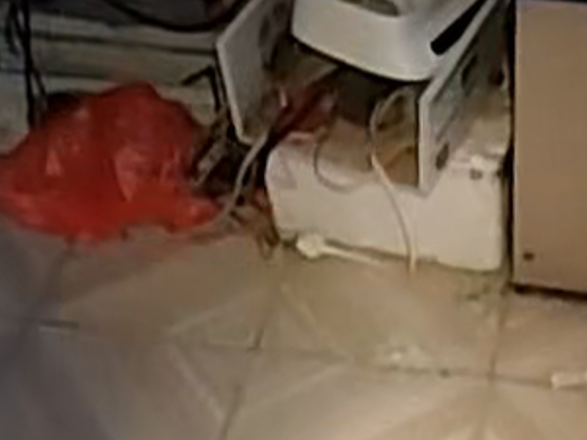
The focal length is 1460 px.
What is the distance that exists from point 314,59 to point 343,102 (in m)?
0.056

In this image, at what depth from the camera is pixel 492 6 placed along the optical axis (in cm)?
148.2

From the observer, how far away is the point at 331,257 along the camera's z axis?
5.782 ft

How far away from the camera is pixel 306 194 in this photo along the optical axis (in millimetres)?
1713

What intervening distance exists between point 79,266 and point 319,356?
333 mm

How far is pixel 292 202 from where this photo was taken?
5.688 feet

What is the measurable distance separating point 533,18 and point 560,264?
1.099 ft

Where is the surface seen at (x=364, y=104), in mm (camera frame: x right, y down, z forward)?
(77, -125, 1586)

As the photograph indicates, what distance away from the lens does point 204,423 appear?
163.7 cm

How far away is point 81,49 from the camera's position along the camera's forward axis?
1.925 m

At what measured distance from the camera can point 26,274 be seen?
1.829 metres

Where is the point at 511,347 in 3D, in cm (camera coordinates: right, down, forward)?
(25.1, 14.7, 167.9)

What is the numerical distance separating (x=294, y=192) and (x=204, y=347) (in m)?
0.205

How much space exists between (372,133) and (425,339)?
254mm

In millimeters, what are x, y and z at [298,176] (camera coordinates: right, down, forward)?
(6, -50, 1700)

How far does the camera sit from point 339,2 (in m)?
1.519

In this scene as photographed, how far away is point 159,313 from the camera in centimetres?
176.1

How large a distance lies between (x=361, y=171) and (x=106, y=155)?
12.65 inches
